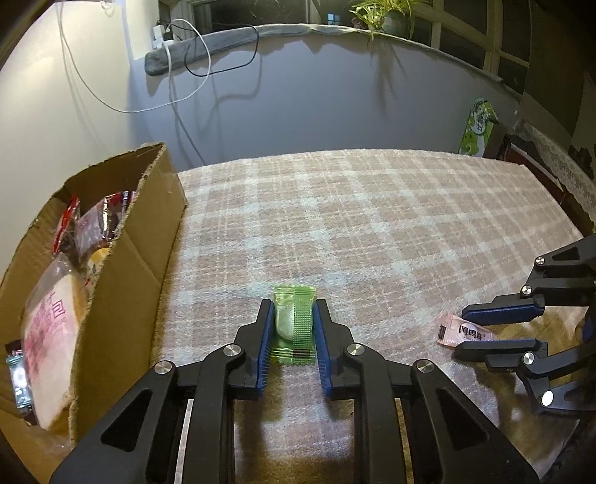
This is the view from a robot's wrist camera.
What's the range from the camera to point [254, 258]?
Seen from the camera, point [254, 258] lies at a depth of 155 millimetres.

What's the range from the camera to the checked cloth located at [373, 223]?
Seen from the camera, the checked cloth located at [373, 223] lies at a depth of 173 millimetres.

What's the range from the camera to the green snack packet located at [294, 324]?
Seen from the camera, the green snack packet located at [294, 324] lies at a depth of 114 millimetres.

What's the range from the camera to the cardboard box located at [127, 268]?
Seen from the camera, the cardboard box located at [127, 268] lies at a depth of 96 millimetres.

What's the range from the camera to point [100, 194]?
Seen from the camera, point [100, 194] lies at a depth of 178 millimetres.

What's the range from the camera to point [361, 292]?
Seen from the camera, point [361, 292] lies at a depth of 136 millimetres.

